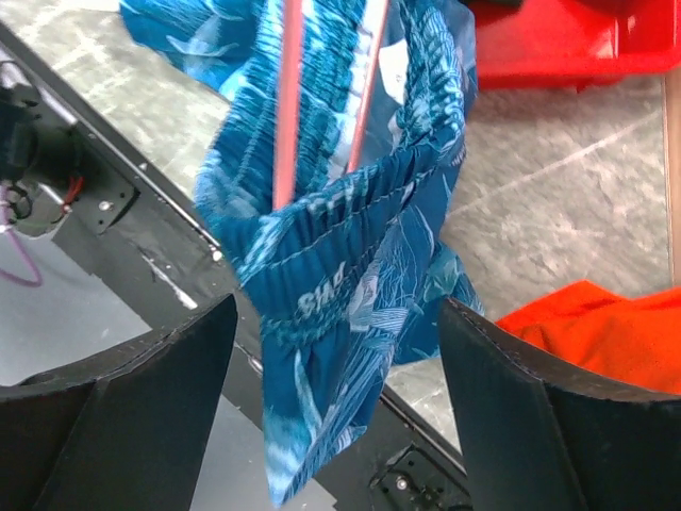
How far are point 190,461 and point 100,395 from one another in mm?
50

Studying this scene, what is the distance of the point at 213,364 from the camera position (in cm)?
12.5

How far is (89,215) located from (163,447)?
47.1cm

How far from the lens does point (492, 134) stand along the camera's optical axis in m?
0.431

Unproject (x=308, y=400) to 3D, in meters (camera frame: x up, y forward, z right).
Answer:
(-0.043, 0.121, -0.012)

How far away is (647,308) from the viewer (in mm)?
365

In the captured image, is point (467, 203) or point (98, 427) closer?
point (98, 427)

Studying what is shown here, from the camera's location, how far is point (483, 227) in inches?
17.06

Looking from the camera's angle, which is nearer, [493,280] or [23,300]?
[493,280]

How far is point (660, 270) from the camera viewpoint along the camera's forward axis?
16.27 inches

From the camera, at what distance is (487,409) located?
0.306 feet

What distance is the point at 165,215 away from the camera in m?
0.471

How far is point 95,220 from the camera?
477mm

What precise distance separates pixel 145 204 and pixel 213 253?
99 mm

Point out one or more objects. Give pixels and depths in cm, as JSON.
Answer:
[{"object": "worktop", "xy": [553, 203], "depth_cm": 42.5}]

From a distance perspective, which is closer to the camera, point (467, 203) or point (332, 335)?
point (332, 335)

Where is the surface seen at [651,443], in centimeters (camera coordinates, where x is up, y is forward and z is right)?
(-2.2, 4.7, 3.4)

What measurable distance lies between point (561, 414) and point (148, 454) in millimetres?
80
